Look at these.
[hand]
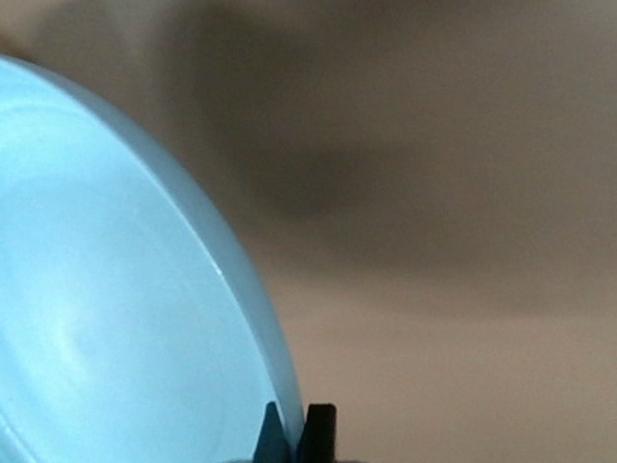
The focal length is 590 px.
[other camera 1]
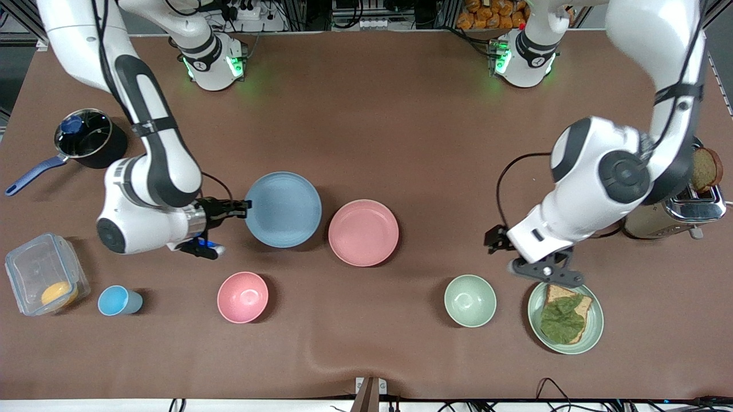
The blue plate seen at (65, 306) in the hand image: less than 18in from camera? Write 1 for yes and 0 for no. 1
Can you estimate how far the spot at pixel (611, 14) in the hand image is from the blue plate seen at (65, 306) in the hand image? Around 8.4in
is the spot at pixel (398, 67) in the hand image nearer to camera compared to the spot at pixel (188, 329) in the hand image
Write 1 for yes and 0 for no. 0
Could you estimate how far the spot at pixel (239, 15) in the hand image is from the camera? Around 9.4in
